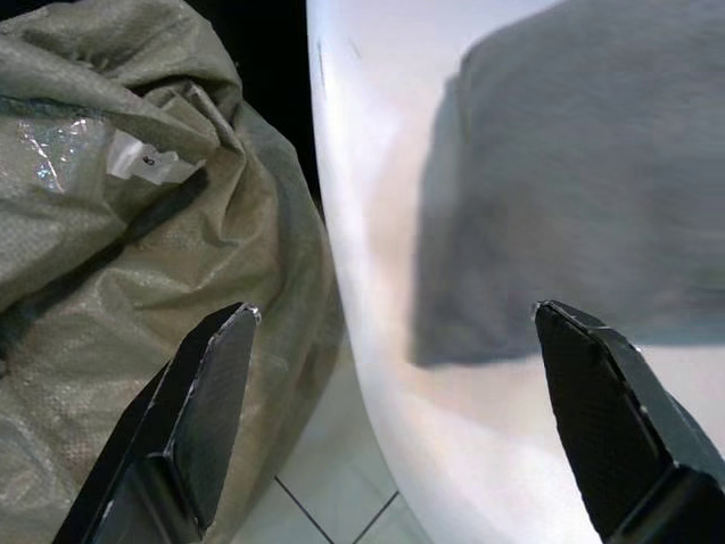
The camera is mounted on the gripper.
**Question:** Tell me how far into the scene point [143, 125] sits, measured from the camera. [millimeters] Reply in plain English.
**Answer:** From where the picture was taken, point [143, 125] is about 278 mm away.

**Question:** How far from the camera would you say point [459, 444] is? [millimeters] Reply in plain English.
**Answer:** From the lens, point [459, 444] is about 234 mm away.

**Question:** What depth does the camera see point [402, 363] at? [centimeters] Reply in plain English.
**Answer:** The distance between the lens and point [402, 363] is 26.1 cm.

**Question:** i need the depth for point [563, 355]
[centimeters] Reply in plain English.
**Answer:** From the viewpoint of this photo, point [563, 355] is 9.6 cm away.

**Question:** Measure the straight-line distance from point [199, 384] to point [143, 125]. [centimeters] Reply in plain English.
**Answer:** The estimated distance from point [143, 125] to point [199, 384] is 25.0 cm.

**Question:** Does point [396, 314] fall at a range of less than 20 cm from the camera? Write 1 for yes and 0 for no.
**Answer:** 0

